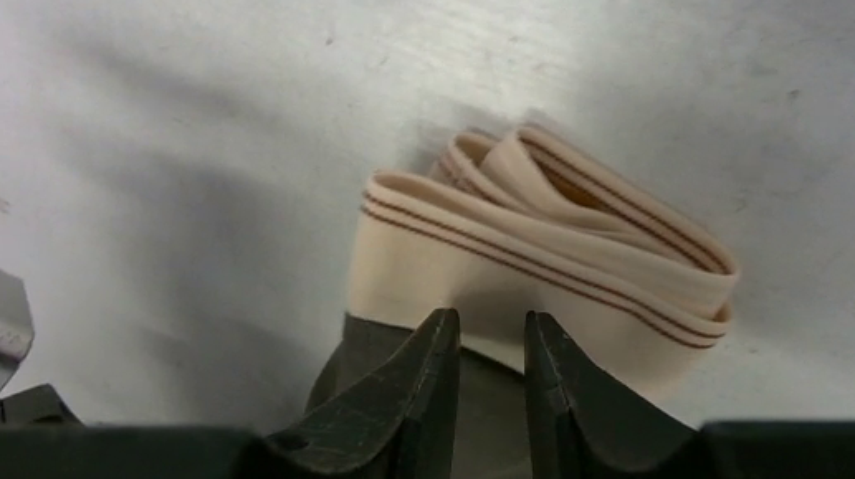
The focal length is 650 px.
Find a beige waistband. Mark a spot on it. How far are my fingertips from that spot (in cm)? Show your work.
Where the fingertips would meet: pixel (479, 314), depth ≈ 14.9 cm
Beige waistband: pixel (516, 227), depth ≈ 14.4 cm
Forward = object depth - fingertip depth = 14.4 - 14.9 = -0.5 cm
Right of the fingertips ≈ 0.8 cm
Down from the fingertips ≈ -2.0 cm
Total distance = sqrt(forward^2 + right^2 + down^2) = sqrt((-0.5)^2 + 0.8^2 + (-2.0)^2) = 2.2 cm
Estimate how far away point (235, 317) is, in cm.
21.8
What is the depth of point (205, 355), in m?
0.23
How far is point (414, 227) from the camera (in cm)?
14.7
